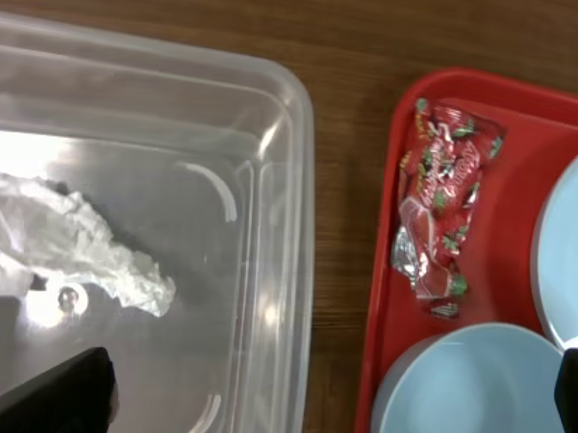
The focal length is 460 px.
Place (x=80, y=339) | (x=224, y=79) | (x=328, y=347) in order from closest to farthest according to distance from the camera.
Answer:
(x=224, y=79) → (x=80, y=339) → (x=328, y=347)

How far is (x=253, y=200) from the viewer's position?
9.89 inches

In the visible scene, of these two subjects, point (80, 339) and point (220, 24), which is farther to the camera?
point (220, 24)

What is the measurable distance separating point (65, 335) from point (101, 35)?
14.9cm

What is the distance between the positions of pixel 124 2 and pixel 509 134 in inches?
9.50

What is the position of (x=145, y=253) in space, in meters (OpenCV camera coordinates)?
(-0.072, 0.019, 0.241)

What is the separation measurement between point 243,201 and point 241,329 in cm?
6.8

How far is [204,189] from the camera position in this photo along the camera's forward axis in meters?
0.249

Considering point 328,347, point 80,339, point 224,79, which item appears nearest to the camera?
point 224,79

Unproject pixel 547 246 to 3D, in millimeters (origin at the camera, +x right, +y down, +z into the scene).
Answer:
(164, 19, 272)

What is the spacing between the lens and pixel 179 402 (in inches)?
9.30

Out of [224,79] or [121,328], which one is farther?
[121,328]

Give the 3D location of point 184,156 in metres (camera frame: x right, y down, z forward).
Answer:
(-0.054, -0.032, 0.249)

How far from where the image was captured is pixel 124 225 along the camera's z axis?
24.1 cm

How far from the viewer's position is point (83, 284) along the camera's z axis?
0.236m

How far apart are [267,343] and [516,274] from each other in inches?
6.23

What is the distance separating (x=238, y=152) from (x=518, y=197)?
0.176 m

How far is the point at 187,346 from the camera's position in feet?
0.785

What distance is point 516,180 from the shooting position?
0.278m

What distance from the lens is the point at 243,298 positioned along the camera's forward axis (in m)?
0.246

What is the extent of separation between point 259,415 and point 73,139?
0.561ft

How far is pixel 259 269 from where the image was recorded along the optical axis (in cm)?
24.9
